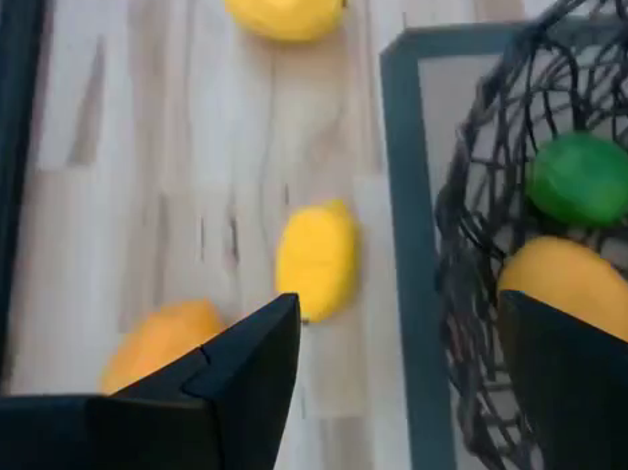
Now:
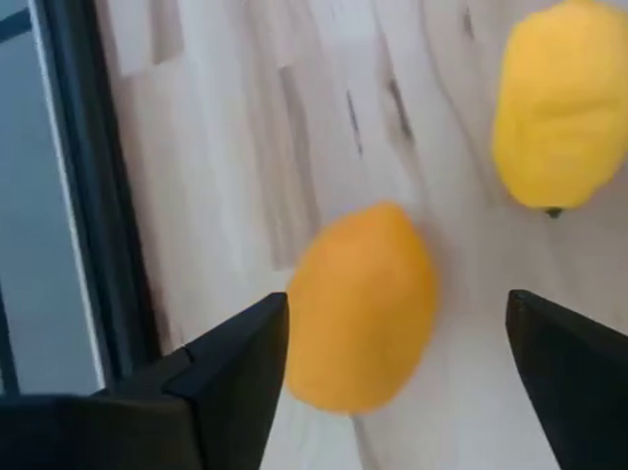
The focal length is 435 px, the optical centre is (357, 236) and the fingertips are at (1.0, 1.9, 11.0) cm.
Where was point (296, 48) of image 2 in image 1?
[175, 186]
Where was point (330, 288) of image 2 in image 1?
[147, 349]
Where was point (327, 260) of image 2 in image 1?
[150, 333]
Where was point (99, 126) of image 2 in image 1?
[6, 199]
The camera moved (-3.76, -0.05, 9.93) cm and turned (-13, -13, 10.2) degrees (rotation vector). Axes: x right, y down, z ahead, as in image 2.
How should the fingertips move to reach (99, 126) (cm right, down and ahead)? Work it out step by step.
In image 1: (6, 199)
Lens distortion: small, but the shift is too small to rely on once the turn is undone
Estimated depth: about 22.2 cm
Right of the camera: about -13.3 cm
Down from the camera: about -5.7 cm
From the fingertips = (right, down, depth) - fingertips = (-13.3, -5.7, 22.2) - (1.0, 1.9, 11.0) = (-14.3, -7.6, 11.2) cm
Between the fingers? no
